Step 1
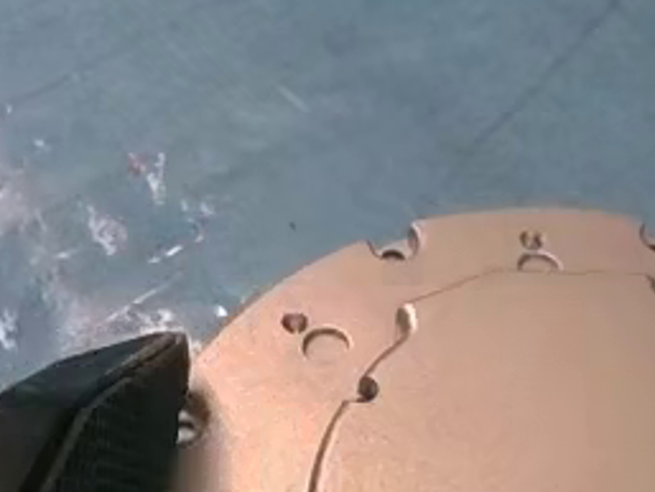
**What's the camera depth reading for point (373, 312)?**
Roughly 4.4 inches.

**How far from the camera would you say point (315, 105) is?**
8.7 inches or so.

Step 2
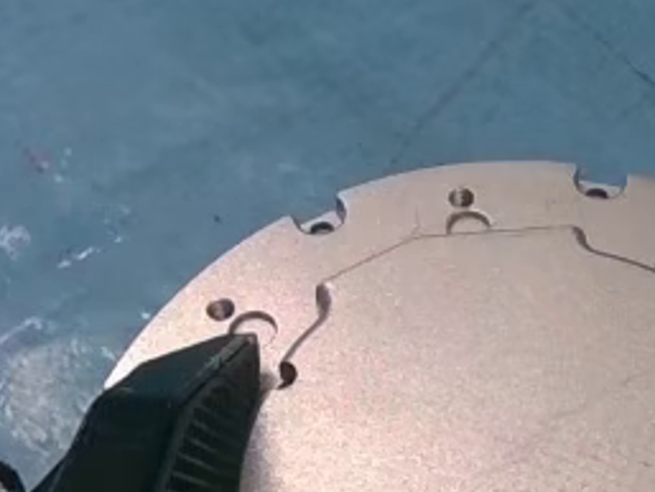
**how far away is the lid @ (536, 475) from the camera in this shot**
Maybe 3.6 inches.

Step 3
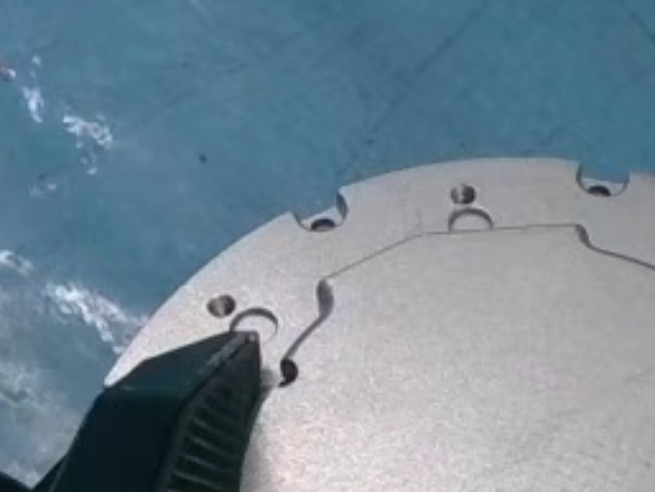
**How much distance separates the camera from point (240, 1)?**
I'd say 7.6 inches.

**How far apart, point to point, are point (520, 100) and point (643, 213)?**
It comes to 2.9 inches.

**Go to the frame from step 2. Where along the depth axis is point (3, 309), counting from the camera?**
That's 7.0 inches.

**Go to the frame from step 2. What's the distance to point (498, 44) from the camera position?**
Its depth is about 8.5 inches.

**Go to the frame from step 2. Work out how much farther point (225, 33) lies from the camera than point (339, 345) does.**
Just about 4.7 inches.

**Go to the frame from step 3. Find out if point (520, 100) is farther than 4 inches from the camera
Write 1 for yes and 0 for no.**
1

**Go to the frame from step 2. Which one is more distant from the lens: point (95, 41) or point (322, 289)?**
Farther: point (95, 41)

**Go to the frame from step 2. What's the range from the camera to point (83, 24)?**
Maybe 9.0 inches.

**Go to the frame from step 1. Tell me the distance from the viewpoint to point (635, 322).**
Approximately 4.0 inches.

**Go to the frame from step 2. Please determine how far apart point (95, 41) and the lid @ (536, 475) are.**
About 6.4 inches.

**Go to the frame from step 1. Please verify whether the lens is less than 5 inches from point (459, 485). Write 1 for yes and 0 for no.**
1

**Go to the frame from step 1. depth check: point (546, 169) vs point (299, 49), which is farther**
The farther one is point (299, 49).

